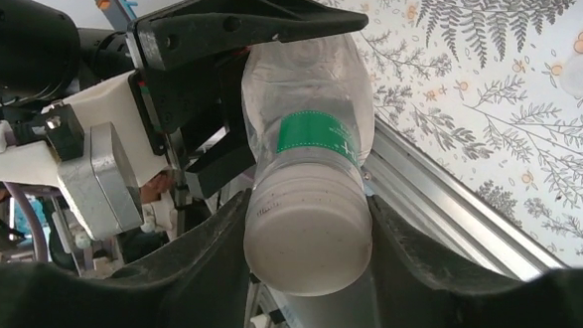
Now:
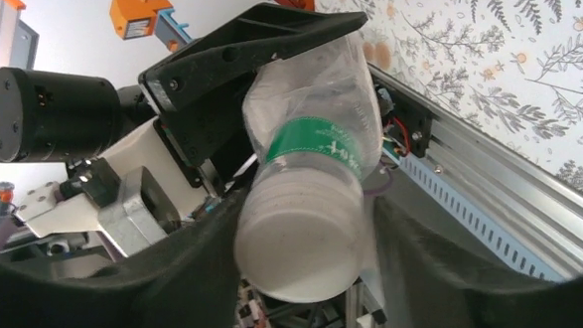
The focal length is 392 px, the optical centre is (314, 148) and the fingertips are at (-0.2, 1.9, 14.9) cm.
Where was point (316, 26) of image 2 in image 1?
[319, 17]
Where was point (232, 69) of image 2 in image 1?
[230, 40]
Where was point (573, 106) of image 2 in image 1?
[500, 134]
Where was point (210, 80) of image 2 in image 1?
[205, 45]
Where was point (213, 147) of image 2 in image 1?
[186, 116]
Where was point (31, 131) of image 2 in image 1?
out of view
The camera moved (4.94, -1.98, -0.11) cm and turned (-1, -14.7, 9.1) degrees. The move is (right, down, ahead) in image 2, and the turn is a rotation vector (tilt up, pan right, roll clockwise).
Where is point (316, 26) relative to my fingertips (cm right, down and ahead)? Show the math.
Same point in image 1: (319, 17)
Lens distortion: small
With the camera's turn undone = (319, 17) rotated by (1, 14.7, -9.1) degrees = (399, -2)
Parallax in x = 399 − 316 = 83 px
Pixels from centre = 399 − 314 = 85 px
Depth = (focal length × move right − pixels from centre × move ahead) ÷ parallax = (392 × 4.94 − 85 × (-0.11)) ÷ 83 = (1936.48 − (-9.35)) ÷ 83 = 1945.83 ÷ 83 = 23.4 cm
Right of the camera = (x − centre x) × depth ÷ focal length = (316 − 314) × 23.4 ÷ 392 = 0.1 cm
Down from the camera = (y − centre y) × depth ÷ focal length = (26 − 148) × 23.4 ÷ 392 = -7.3 cm
From the fingertips = (right, down, depth) − fingertips = (0.1, -7.3, 23.4) − (-0.2, 1.9, 14.9) = (0.3, -9.2, 8.5) cm
Would closing now pinch that exact spot? no
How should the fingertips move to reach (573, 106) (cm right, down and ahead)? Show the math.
Same point in image 1: (500, 134)
Lens distortion: small
With the camera's turn undone = (500, 134) rotated by (1, 14.7, -9.1) degrees = (637, 80)
Parallax in x = 637 − 573 = 64 px
Pixels from centre = 637 − 314 = 323 px
Depth = (focal length × move right − pixels from centre × move ahead) ÷ parallax = (392 × 4.94 − 323 × (-0.11)) ÷ 64 = (1936.48 − (-35.53)) ÷ 64 = 1972.01 ÷ 64 = 30.8 cm
Right of the camera ≈ 20.6 cm
Down from the camera ≈ -3.3 cm
From the fingertips = (right, down, depth) − fingertips = (20.6, -3.3, 30.8) − (-0.2, 1.9, 14.9) = (20.8, -5.2, 15.9) cm
Would closing now pinch that exact spot? no
